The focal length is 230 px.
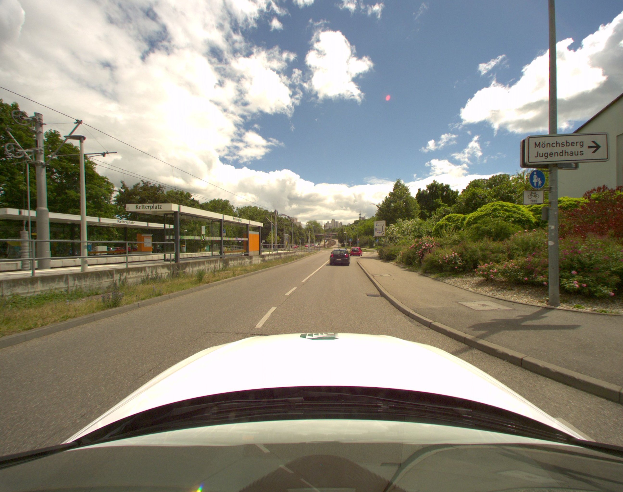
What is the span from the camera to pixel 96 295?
6.83 m

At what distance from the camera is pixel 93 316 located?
4.76 meters

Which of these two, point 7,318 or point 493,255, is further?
point 493,255

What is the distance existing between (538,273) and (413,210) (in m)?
25.2

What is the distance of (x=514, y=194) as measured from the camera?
23.5 meters

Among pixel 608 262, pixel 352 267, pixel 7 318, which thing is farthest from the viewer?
pixel 352 267

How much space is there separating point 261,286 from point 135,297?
395 centimetres

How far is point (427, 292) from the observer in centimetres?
727

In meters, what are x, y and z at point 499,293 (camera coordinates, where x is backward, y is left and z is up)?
(-6.50, -5.11, -1.34)

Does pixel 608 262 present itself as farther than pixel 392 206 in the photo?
No

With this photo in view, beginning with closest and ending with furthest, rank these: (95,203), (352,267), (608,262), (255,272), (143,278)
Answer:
1. (608,262)
2. (143,278)
3. (255,272)
4. (352,267)
5. (95,203)

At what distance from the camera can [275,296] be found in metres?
7.20

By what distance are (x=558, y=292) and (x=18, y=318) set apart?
38.5ft

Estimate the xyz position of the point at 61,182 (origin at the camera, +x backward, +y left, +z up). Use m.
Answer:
(-21.44, 23.36, 5.64)

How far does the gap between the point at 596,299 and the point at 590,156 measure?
3082 millimetres

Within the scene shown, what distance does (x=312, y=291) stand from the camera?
814 centimetres

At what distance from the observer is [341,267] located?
18310 millimetres

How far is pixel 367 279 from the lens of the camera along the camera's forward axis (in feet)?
37.9

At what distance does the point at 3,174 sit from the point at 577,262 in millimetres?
30877

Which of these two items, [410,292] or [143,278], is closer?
[410,292]

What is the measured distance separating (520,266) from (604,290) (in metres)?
1.64

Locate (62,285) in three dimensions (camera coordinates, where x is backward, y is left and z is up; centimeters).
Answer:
(-626, 681, -107)

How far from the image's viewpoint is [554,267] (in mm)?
5931
